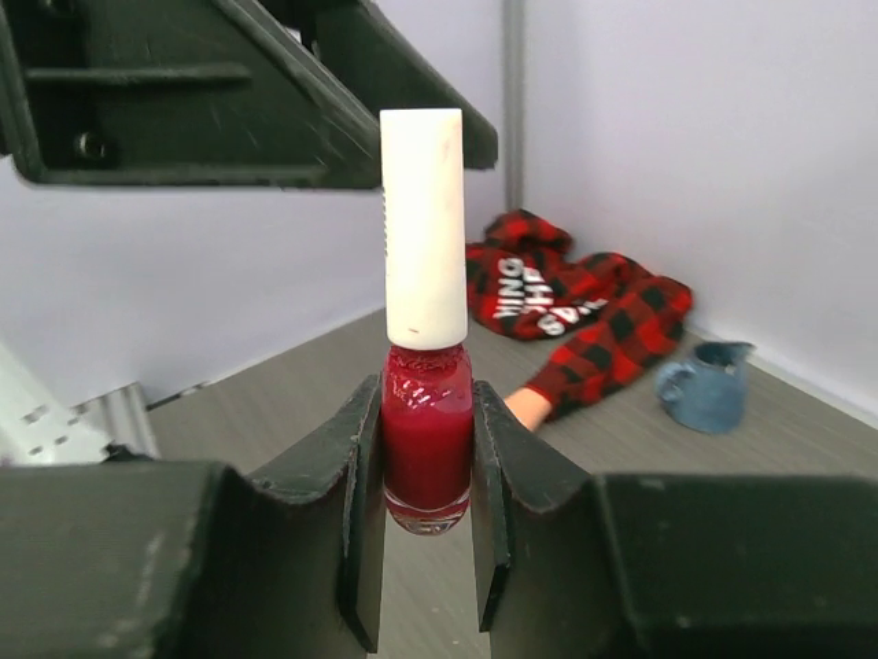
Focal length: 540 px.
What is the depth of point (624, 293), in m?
0.777
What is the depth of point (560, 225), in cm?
97.9
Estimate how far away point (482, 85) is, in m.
0.890
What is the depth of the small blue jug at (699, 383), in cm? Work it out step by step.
Actual span ≈ 10.0 cm
Edges: (657, 377), (746, 390)
Apparent span = sqrt((746 - 657)^2 + (390 - 377)^2) = 90 px
Depth = focal length * actual span / apparent span = 540 * 10.0 / 90 = 60.0 cm
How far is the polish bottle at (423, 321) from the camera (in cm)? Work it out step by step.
Actual span ≈ 1.6 cm
Edges: (387, 321), (467, 321)
Apparent span = 467 - 387 = 80 px
Depth = focal length * actual span / apparent span = 540 * 1.6 / 80 = 10.8 cm
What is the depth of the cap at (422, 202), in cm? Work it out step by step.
Actual span ≈ 4.4 cm
Edges: (420, 109), (427, 349)
Apparent span = sqrt((427 - 420)^2 + (349 - 109)^2) = 240 px
Depth = focal length * actual span / apparent span = 540 * 4.4 / 240 = 9.9 cm
